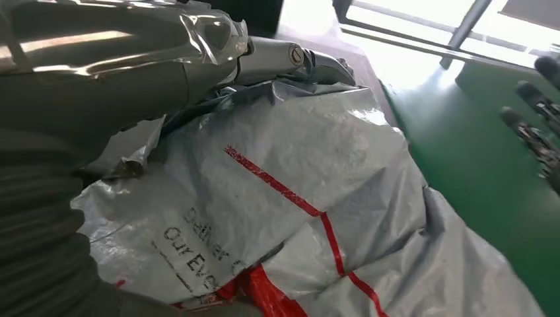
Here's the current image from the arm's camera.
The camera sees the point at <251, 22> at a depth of 39 centimetres.
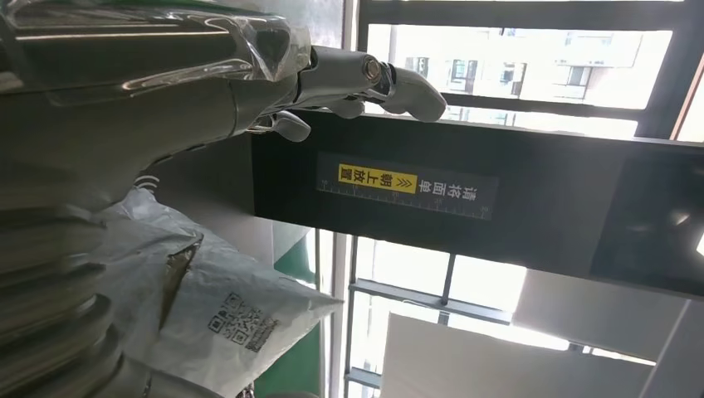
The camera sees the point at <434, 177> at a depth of 36 centimetres.
